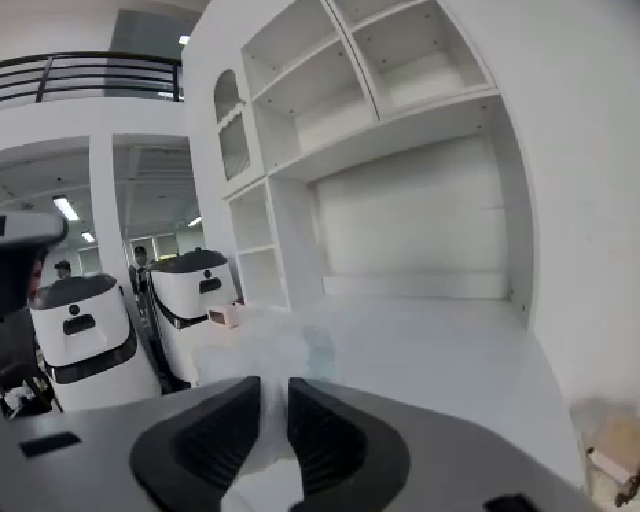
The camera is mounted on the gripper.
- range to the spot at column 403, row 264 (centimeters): 76.8
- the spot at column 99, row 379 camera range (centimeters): 54.1
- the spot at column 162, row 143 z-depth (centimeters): 167.2
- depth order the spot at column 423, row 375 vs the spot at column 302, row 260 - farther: spot at column 302, row 260
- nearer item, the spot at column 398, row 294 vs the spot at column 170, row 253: spot at column 398, row 294
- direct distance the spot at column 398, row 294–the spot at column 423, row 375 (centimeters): 44.7
